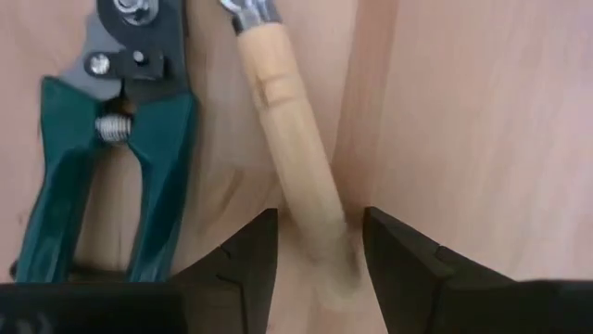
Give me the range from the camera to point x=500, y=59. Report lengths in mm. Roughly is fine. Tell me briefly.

Somewhere near 103 millimeters.

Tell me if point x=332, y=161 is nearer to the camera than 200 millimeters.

yes

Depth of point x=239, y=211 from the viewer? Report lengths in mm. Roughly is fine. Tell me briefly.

That's 112 millimeters.

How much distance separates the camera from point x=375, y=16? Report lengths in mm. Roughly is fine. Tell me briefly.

It's 101 millimeters away.

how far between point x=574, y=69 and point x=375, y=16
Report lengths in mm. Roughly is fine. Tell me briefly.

72 millimeters or so.

